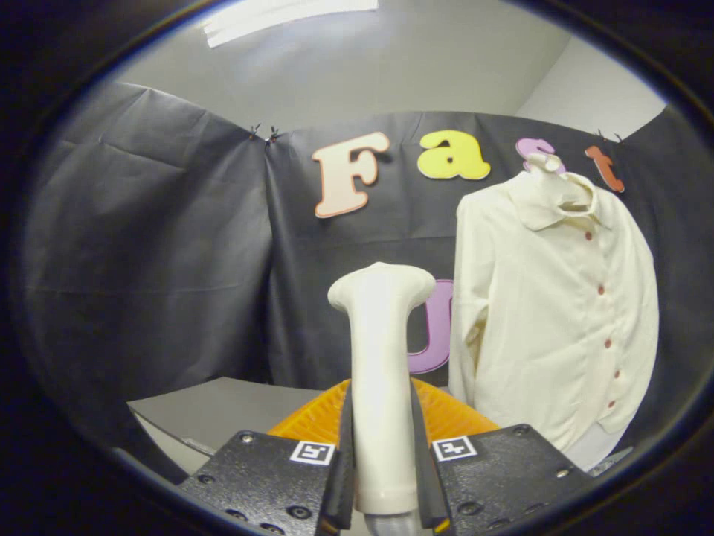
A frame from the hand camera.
Prompt: How far away from the viewer does pixel (399, 399) sit? Round it. Tell me briefly.
Response: The camera is 0.11 m from pixel (399, 399).

Prompt: Please report the distance between the lens and pixel (538, 404). Round it. Tell me briefly.
Response: I'd estimate 0.20 m.

Prompt: What's the camera's distance to pixel (204, 386)? Round it. Tell me briefly.
Response: Maybe 0.41 m.

